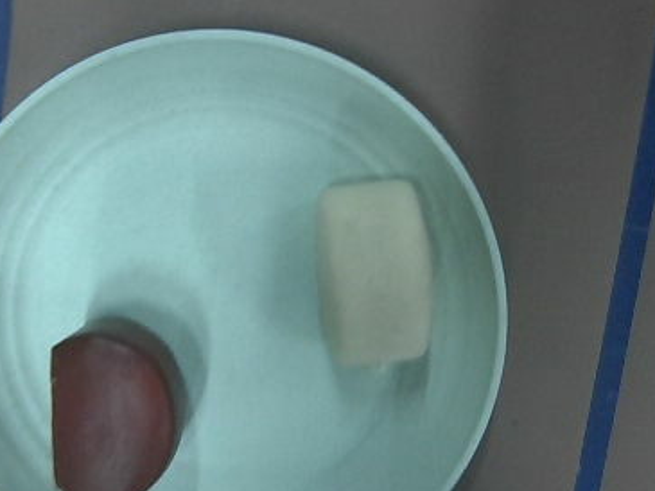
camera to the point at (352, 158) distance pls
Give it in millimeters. 304 millimeters.
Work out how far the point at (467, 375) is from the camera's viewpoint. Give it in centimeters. 30.1 centimeters.
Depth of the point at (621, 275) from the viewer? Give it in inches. 12.4 inches.
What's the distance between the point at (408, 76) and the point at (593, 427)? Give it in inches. 6.0 inches.
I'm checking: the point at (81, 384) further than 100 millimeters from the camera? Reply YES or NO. YES.
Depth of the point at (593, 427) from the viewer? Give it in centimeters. 32.0 centimeters.
